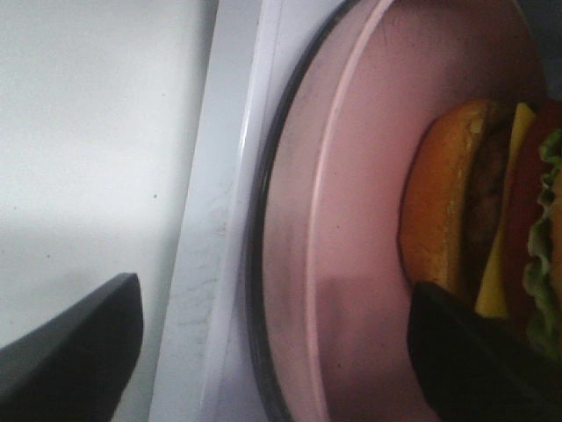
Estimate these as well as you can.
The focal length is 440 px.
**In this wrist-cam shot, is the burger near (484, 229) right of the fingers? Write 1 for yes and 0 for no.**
1

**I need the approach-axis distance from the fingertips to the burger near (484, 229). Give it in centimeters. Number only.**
4.0

